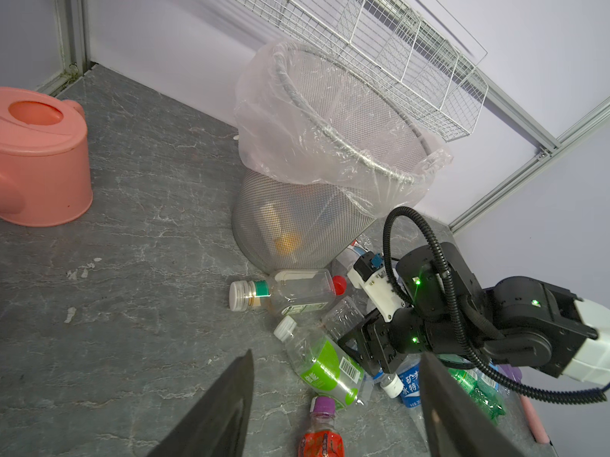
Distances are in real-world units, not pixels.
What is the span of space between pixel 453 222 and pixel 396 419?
797 millimetres

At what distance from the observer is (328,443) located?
308 mm

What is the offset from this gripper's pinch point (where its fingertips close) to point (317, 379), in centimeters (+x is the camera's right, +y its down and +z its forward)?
(1.0, 14.7, 26.7)

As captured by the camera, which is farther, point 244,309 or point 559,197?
point 559,197

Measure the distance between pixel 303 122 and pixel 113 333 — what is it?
31.8 centimetres

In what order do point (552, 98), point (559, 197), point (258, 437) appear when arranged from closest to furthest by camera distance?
point (258, 437) → point (552, 98) → point (559, 197)

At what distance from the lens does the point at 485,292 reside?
279 mm

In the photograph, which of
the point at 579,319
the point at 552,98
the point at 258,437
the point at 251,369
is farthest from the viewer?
the point at 552,98

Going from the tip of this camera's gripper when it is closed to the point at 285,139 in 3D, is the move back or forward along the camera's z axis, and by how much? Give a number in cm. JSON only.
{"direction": "forward", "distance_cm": 18.5}

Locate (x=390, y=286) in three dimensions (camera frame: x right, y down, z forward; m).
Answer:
(0.121, 0.075, 0.351)

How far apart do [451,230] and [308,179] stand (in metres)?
0.873

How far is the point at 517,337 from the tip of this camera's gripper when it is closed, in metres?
0.239

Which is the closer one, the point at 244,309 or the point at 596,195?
the point at 244,309

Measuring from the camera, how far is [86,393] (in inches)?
11.44

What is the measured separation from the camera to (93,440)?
27.4 centimetres

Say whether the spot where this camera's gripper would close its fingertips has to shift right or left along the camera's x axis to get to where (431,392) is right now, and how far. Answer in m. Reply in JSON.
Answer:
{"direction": "right", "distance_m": 0.031}

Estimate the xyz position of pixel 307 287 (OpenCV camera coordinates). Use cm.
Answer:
(0.6, 9.0, 42.3)

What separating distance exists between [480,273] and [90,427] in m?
1.042

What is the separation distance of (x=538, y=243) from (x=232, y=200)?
35.38 inches

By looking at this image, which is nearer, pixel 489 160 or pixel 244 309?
pixel 244 309

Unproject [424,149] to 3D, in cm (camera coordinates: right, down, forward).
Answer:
(19.6, -12.1, 40.2)

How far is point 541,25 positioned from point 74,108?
2.876ft

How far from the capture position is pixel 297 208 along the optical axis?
36.9 cm

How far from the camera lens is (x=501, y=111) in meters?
0.664

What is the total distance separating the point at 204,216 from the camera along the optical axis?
477mm

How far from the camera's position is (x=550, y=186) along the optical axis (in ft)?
2.417

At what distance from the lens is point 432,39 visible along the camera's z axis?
0.535m
